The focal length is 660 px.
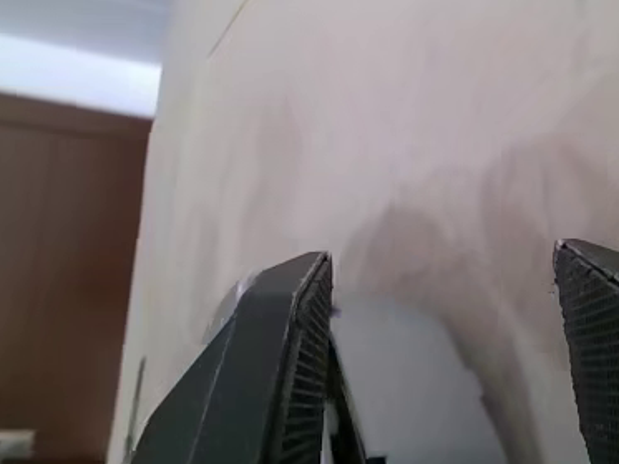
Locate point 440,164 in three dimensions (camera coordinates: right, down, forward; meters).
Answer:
(0.033, -0.017, 0.158)

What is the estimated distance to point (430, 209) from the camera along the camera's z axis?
16.1cm

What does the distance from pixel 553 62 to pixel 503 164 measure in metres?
0.02

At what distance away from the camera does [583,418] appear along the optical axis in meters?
0.09

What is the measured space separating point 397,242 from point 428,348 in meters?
0.05

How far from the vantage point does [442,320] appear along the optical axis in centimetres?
14.6

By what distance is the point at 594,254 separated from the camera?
3.49 inches

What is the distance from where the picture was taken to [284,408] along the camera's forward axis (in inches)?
2.68

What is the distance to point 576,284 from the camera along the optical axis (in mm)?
90

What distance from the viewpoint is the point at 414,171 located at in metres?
0.17

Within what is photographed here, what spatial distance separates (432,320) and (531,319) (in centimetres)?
3.2

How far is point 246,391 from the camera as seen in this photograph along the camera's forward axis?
6.8 centimetres

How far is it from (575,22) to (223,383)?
0.307ft

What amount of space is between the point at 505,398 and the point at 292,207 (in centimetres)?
15.9

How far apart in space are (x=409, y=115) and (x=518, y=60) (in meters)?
0.05

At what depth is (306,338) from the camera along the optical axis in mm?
80

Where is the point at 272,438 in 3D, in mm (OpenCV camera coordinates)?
(-3, 20, 65)

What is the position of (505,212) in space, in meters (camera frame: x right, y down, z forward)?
(0.040, -0.004, 0.130)
